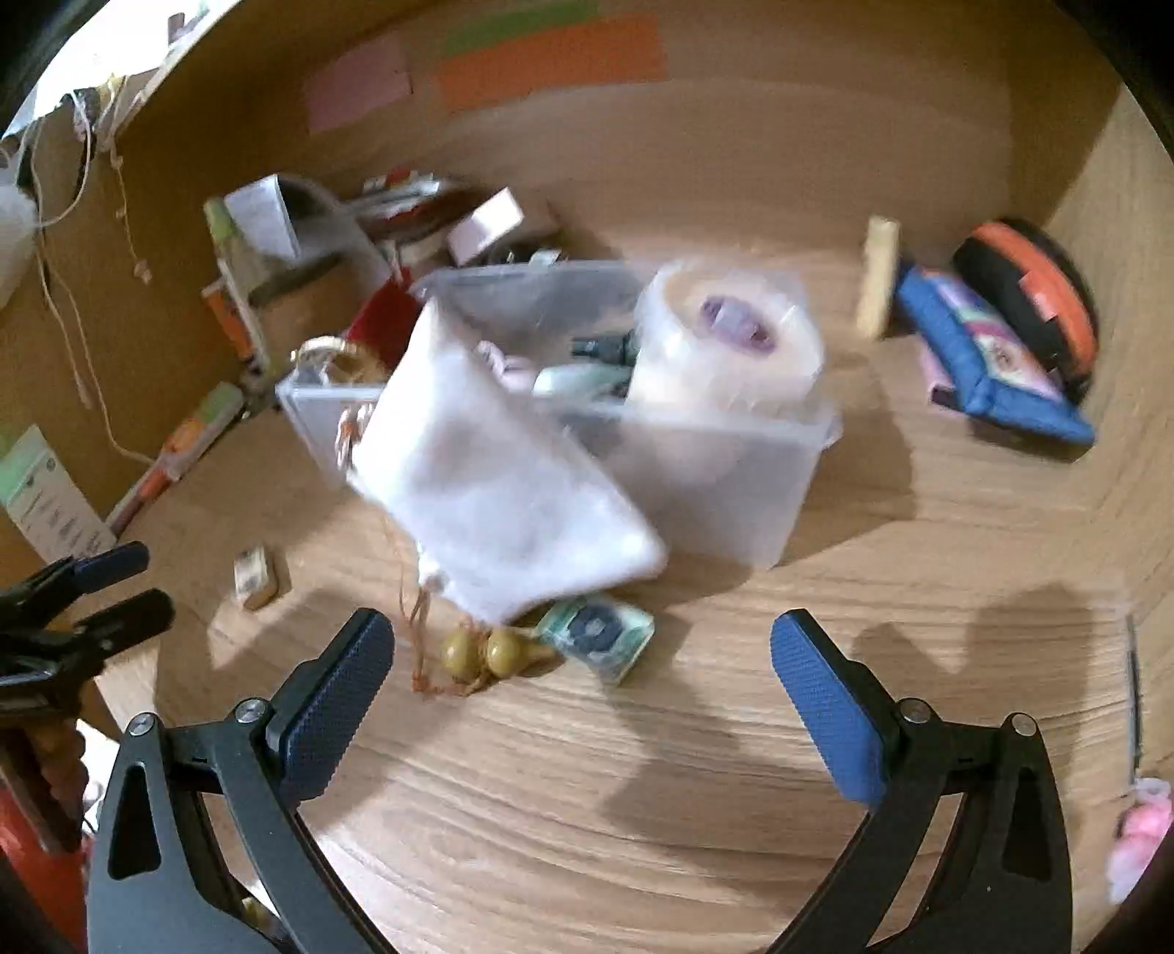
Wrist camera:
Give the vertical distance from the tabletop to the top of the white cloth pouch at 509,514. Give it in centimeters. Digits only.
10.8
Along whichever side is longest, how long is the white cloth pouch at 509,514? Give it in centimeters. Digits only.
9.3
